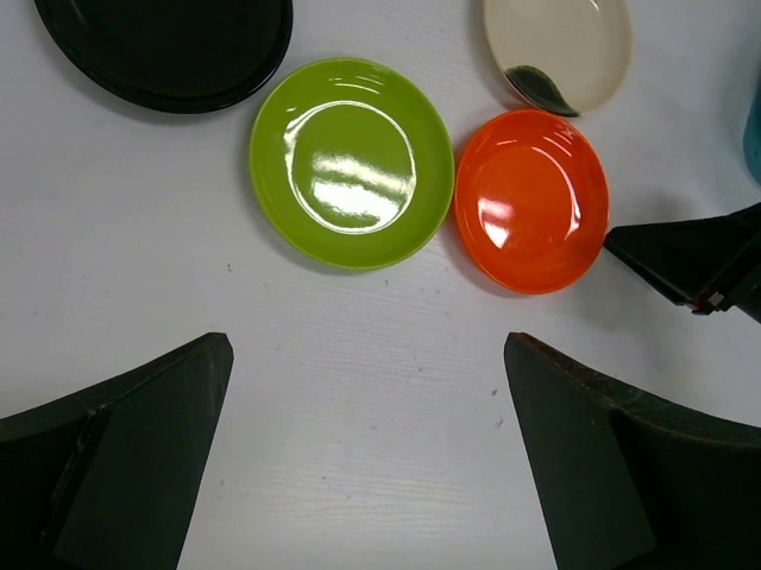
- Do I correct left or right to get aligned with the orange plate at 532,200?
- Right!
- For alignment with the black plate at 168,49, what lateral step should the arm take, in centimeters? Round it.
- 13 cm to the left, approximately.
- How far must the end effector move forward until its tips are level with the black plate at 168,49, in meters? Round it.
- Estimated 0.23 m.
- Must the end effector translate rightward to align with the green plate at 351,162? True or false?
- False.
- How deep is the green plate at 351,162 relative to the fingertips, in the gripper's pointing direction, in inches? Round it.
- About 8 in, forward only.
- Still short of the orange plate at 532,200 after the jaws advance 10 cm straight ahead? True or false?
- True.
